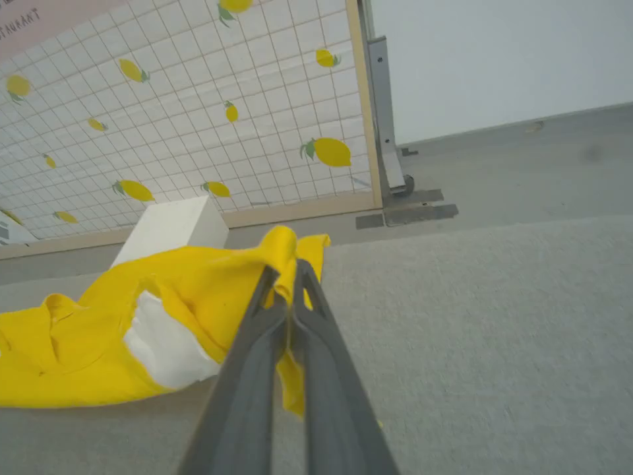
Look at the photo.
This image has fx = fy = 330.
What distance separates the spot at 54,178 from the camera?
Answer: It's 889 mm away.
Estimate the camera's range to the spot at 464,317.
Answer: Roughly 275 mm from the viewpoint.
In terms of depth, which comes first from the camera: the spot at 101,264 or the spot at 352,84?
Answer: The spot at 352,84, it seems.
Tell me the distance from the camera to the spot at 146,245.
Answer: It's 818 mm away.
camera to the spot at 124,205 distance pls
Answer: The spot at 124,205 sits about 958 mm away.
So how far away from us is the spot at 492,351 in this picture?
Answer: Estimated at 251 mm.
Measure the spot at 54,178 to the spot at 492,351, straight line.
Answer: Around 1151 mm, point to point.
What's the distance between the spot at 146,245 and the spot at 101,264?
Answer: I'd say 383 mm.
